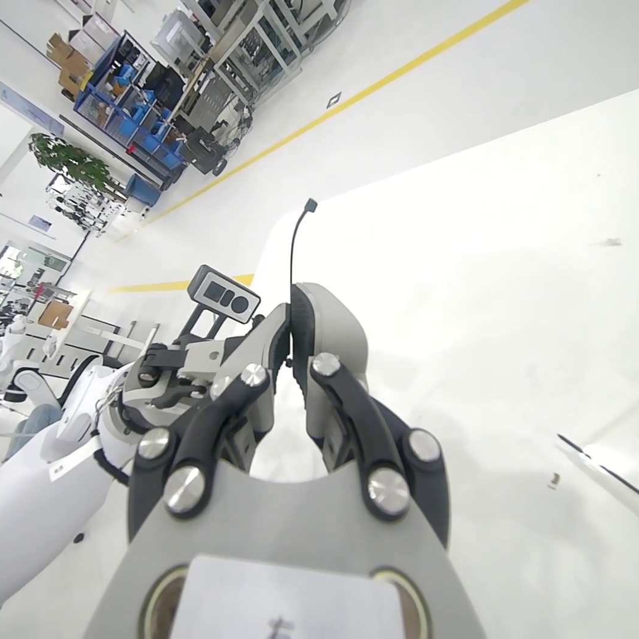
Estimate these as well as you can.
[request] In the real world, how wide is the green leafy plant at (x=54, y=154)?
[reply] 1.6 feet
[request] Distance of the green leafy plant at (x=54, y=154) from the lens?
[reply] 14.3 feet
